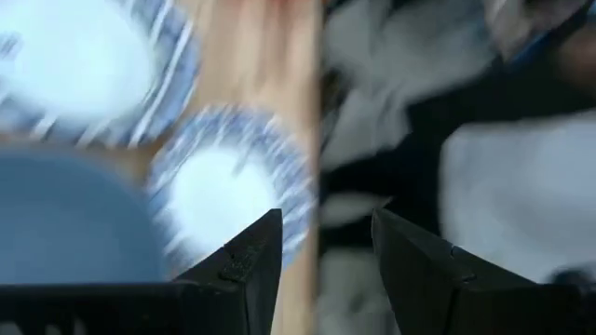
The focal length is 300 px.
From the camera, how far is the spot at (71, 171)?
About 20 centimeters.
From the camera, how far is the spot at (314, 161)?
About 47 centimeters.
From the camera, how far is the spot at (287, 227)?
About 36 centimeters.
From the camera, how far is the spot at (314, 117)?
About 48 centimeters.
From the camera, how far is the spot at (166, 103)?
About 27 centimeters.
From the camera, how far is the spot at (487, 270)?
About 6 centimeters.
